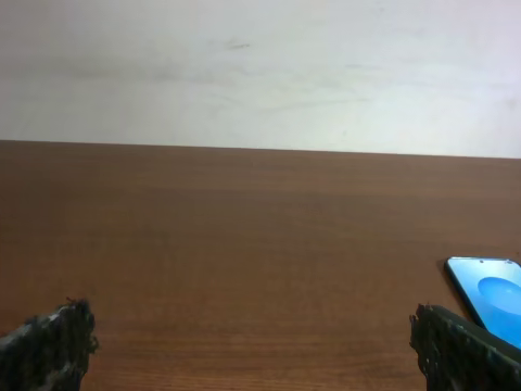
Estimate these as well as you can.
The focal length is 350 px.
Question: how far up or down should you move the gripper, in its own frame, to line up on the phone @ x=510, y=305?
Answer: The gripper should go 155 millimeters down.

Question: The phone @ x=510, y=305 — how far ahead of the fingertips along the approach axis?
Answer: 170 millimeters forward.

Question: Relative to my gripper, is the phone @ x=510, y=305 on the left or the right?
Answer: Looks like right.

